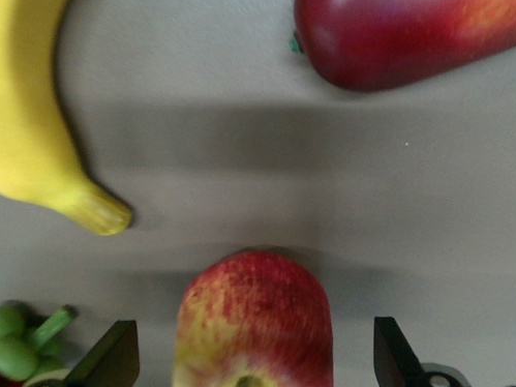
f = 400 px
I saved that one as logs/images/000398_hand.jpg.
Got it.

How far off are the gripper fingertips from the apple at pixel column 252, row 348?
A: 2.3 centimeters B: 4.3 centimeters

A: 2.3 centimeters

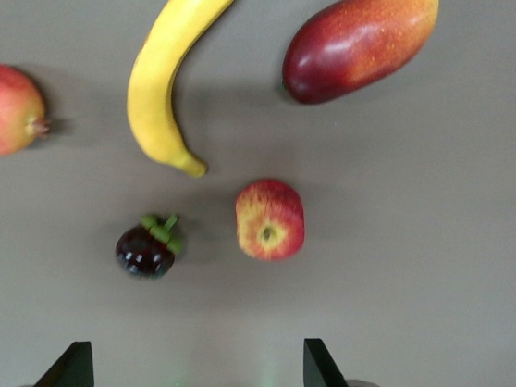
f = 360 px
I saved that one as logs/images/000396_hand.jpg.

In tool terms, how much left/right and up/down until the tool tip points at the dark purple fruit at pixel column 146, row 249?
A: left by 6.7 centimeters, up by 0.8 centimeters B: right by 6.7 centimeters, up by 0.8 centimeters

A: left by 6.7 centimeters, up by 0.8 centimeters

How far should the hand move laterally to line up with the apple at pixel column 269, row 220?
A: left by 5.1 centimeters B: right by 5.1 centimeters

B: right by 5.1 centimeters

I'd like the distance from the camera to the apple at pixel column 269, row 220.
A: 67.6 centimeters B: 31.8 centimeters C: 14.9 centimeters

B: 31.8 centimeters

